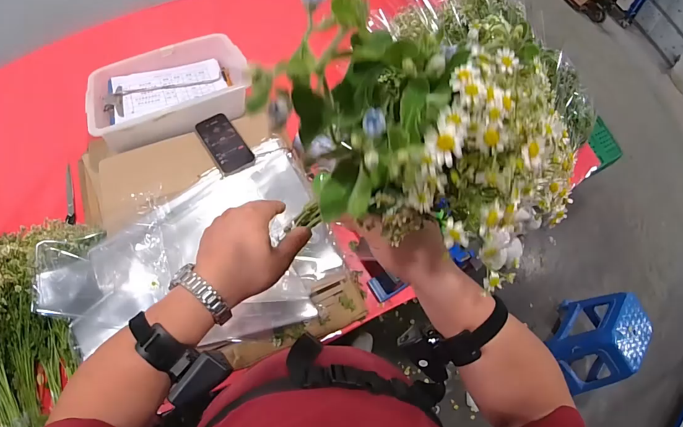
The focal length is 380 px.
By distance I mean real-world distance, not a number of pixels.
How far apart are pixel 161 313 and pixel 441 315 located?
272mm

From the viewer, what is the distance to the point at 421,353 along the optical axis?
390mm

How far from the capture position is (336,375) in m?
0.382

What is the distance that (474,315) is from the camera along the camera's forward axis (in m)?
0.348

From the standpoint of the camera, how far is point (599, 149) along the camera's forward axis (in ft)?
5.538

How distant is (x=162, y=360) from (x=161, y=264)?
0.373 meters

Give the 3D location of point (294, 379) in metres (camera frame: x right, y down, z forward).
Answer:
(-0.045, 0.180, 0.385)

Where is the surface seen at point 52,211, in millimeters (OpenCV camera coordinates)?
(-693, 4, 733)

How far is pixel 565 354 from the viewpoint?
1.581 m

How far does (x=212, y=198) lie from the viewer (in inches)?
29.09

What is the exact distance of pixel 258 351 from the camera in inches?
27.88

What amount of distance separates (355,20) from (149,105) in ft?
2.766

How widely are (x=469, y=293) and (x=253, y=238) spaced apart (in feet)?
0.721

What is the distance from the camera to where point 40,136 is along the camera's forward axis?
79.6 cm

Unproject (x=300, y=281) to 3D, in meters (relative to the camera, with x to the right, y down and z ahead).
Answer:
(-0.078, 0.132, 0.724)

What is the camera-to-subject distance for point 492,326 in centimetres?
34.9

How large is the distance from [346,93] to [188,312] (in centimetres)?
24.2
